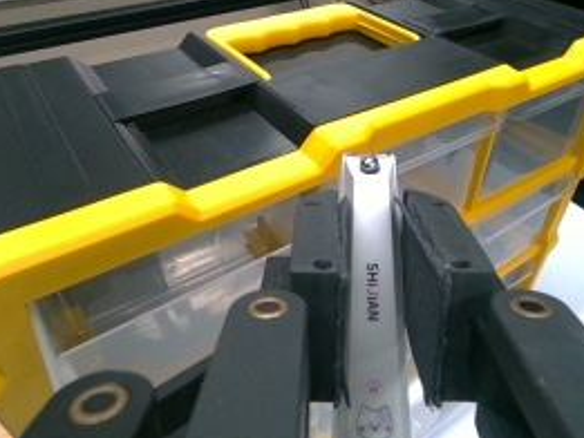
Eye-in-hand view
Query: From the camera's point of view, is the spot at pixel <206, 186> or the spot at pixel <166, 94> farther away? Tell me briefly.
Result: The spot at pixel <166, 94>.
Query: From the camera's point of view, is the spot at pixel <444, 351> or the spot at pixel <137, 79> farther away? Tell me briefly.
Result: The spot at pixel <137, 79>.
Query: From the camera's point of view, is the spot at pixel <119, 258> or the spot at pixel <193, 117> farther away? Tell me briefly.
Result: The spot at pixel <193, 117>.
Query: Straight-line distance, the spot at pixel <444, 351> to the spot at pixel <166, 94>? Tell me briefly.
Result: That's roughly 18.9 centimetres.
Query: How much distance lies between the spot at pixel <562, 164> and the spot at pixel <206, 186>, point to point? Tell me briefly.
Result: Close to 29.4 centimetres.
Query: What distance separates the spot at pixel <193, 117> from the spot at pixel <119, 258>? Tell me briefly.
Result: It's about 8.6 centimetres.
